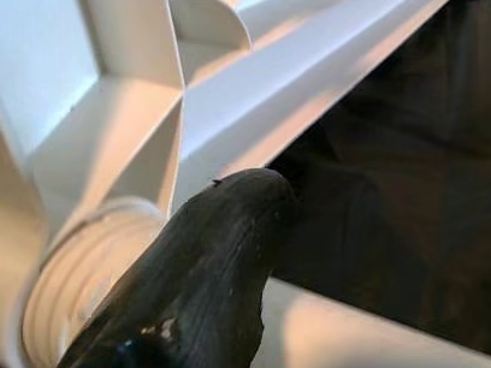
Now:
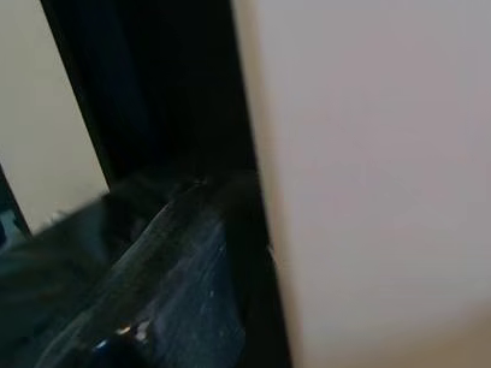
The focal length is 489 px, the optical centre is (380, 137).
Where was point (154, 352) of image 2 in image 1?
on the gripper
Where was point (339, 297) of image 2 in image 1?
out of view
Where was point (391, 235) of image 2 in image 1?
out of view
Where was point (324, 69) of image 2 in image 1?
out of view
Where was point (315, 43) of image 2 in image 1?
out of view
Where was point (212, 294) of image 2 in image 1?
on the gripper
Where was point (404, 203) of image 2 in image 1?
out of view
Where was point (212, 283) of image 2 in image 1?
on the gripper
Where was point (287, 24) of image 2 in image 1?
out of view
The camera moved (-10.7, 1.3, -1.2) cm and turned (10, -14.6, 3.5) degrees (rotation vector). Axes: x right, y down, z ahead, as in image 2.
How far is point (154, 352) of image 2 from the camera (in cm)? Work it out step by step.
In image 1: it moves with the camera, so can't triangulate
Depth ≈ 5.8 cm
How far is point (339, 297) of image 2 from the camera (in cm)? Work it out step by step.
In image 1: out of view, so can't triangulate
Depth ≈ 7.2 cm
